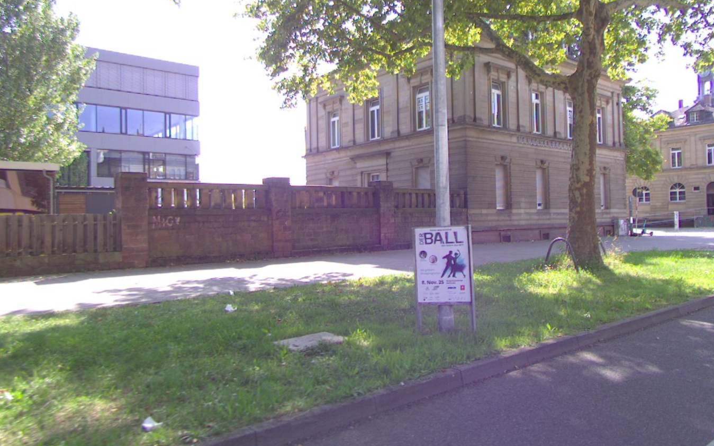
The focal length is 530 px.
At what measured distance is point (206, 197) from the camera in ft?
52.0

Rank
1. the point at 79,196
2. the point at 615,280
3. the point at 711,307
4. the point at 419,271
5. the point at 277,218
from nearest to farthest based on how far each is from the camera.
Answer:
the point at 419,271 < the point at 711,307 < the point at 615,280 < the point at 277,218 < the point at 79,196

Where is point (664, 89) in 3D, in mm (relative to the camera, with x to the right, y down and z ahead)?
(25040, -10510, 42882)

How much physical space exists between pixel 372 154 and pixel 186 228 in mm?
14391

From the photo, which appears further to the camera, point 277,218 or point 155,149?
point 155,149

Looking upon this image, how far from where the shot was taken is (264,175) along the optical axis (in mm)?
17357

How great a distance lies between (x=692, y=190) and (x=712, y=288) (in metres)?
54.1

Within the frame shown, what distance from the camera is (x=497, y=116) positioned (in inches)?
1000

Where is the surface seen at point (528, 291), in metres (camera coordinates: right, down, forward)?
(2.90, 1.12, 8.99)

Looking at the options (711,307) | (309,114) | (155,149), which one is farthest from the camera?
(155,149)

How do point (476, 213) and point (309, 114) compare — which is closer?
point (476, 213)

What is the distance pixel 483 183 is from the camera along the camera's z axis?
24.1m

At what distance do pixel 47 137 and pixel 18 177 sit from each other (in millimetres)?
13496

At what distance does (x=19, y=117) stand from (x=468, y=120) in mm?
21776

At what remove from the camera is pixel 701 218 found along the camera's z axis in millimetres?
52876

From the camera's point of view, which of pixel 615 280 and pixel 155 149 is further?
pixel 155 149

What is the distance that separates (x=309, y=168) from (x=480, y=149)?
1254 centimetres

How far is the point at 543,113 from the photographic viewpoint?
91.6 ft

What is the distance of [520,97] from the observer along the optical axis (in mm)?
26229

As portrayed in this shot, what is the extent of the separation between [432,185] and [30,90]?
60.7 feet

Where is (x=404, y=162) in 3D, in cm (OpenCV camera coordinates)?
(240, -296, 2649)

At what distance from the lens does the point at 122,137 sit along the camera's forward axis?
152 ft

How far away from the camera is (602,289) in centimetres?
924
